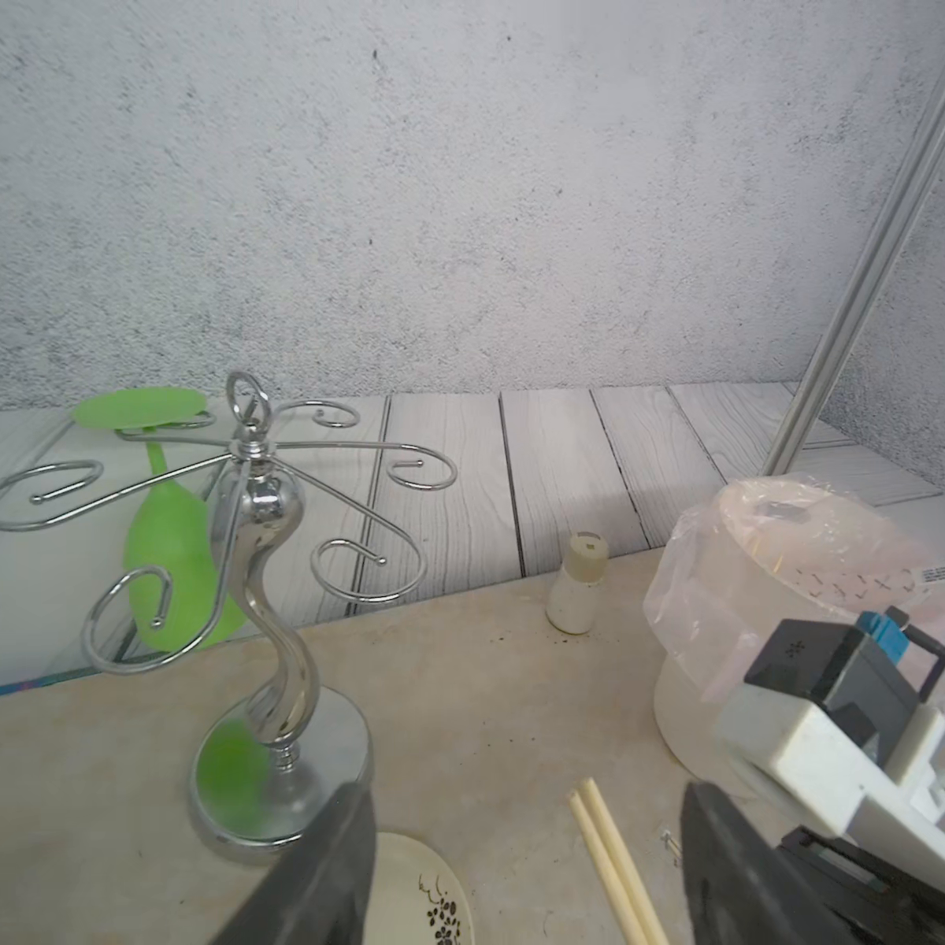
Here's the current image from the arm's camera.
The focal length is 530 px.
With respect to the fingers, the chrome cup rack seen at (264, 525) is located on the left.
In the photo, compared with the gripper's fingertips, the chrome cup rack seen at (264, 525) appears higher.
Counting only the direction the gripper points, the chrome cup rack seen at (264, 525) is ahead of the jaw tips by 21 cm.
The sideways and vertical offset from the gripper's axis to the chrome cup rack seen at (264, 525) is 15 cm left and 6 cm down.
